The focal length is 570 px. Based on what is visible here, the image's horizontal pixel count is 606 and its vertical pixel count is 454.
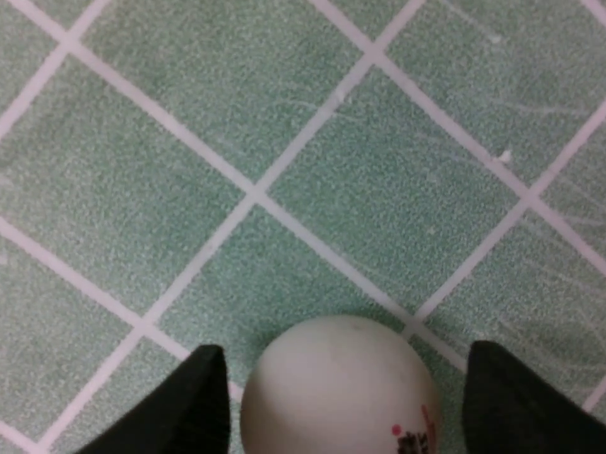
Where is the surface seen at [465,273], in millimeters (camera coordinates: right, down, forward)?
(39, 11, 135)

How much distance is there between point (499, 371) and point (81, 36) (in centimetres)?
10.5

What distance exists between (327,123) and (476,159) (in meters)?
0.035

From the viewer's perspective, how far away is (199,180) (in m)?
0.129

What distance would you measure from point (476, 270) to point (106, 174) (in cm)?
8.7

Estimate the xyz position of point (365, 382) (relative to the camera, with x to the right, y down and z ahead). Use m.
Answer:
(0.011, 0.028, 0.104)

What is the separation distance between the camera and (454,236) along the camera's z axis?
0.133 m

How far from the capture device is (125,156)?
0.416 feet

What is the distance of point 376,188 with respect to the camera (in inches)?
5.13

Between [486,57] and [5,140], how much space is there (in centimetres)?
10.5

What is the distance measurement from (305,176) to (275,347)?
0.039m

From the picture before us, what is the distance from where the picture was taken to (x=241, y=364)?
0.447 ft

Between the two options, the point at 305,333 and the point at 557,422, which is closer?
the point at 557,422

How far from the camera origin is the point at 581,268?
13.6 cm

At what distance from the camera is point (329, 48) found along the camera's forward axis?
0.125 m

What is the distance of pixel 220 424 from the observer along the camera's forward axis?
0.108 metres

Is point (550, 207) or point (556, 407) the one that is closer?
point (556, 407)

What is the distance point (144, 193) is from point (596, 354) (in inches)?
4.55

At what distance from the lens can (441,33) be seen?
0.411ft

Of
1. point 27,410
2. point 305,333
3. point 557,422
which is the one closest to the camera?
point 557,422

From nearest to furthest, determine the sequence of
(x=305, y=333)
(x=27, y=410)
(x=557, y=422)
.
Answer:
1. (x=557, y=422)
2. (x=305, y=333)
3. (x=27, y=410)

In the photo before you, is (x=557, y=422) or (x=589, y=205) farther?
(x=589, y=205)

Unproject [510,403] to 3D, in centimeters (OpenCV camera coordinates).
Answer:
(3.4, 2.9, 9.1)
